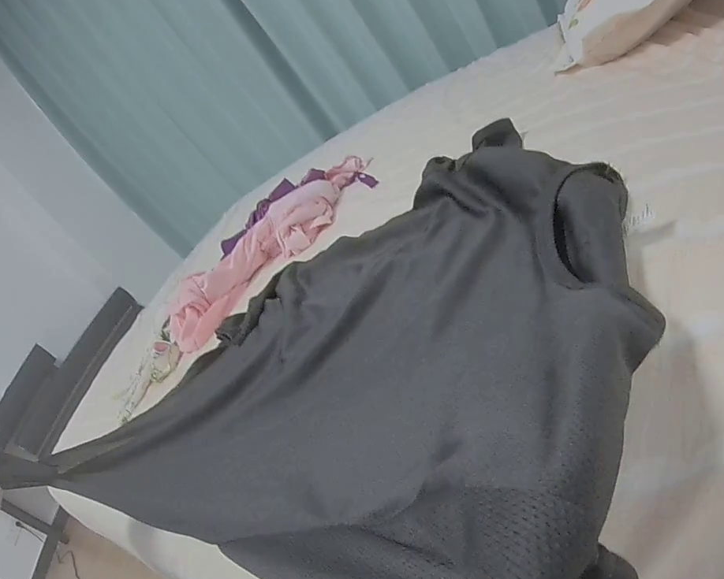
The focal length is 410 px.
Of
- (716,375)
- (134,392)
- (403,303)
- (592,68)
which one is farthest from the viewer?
(134,392)

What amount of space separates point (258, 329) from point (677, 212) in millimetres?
464

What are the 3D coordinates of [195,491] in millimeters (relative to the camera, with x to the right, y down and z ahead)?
(-150, 160, 326)

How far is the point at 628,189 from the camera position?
0.891 ft

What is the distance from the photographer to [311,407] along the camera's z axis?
1.021 feet

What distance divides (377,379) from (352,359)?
0.047 m

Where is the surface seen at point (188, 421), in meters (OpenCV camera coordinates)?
(-0.193, 0.132, 0.435)

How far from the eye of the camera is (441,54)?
156.0 cm

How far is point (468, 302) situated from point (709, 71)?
43.0 cm

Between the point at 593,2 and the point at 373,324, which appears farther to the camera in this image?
the point at 593,2

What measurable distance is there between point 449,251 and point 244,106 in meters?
2.005

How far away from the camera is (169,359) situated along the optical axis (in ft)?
2.422

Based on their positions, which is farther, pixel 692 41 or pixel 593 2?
pixel 593 2

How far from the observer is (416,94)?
4.128 ft

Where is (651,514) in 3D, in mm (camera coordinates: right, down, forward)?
(107, 85, 113)

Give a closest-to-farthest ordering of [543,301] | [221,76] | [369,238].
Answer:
[543,301]
[369,238]
[221,76]

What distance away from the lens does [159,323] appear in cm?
81.6

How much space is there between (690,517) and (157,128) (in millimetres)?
2741

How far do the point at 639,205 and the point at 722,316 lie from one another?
0.128 m

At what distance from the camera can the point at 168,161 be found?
246.7 centimetres

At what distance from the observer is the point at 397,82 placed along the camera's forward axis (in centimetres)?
170.6

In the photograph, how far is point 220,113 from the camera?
2.104m

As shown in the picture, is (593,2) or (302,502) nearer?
(302,502)
